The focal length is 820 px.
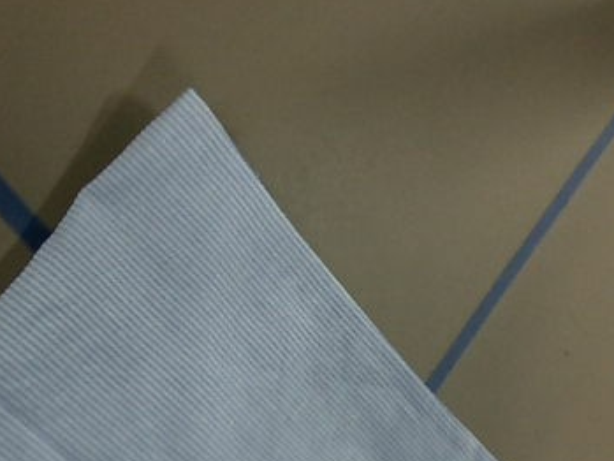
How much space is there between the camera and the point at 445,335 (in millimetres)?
433

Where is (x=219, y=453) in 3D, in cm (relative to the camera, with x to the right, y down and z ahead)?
(-3.7, 9.5, 34.2)

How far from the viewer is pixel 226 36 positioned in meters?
0.347

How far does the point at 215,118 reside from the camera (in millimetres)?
342

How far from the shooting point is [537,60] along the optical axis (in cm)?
47.1

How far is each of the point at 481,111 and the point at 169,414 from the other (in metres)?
0.232

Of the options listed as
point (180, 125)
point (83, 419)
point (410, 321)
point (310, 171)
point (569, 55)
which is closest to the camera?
point (83, 419)

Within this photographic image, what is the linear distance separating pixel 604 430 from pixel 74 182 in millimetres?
382

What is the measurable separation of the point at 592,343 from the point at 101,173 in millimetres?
336

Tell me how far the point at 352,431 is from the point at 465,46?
20.3 centimetres

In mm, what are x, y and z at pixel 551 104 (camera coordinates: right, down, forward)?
(136, -69, 479)

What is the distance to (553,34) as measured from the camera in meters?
0.477

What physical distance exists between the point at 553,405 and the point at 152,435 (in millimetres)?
270

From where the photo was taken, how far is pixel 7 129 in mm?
289

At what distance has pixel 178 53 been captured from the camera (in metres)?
0.333

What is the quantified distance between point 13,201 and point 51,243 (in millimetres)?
20

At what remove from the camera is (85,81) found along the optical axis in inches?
12.16

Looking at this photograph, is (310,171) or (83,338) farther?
(310,171)

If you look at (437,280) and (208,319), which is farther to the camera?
(437,280)

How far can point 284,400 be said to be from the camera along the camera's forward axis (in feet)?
1.197

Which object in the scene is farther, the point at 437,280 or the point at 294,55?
the point at 437,280

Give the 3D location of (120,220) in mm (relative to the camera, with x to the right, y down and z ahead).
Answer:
(-72, -4, 313)

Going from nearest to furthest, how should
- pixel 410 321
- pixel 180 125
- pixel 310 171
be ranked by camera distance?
pixel 180 125 → pixel 310 171 → pixel 410 321
